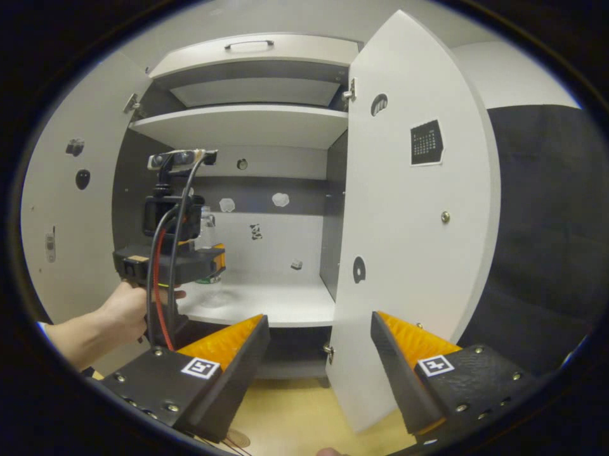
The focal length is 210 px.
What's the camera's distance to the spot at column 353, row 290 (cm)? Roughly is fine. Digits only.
29
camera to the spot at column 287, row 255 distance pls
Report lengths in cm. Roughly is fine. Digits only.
60
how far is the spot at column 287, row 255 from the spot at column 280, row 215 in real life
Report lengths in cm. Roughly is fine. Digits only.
14
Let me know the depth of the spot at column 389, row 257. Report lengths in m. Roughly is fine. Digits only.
0.20
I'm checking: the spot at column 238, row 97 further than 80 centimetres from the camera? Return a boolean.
false
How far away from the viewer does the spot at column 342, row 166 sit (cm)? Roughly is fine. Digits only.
42
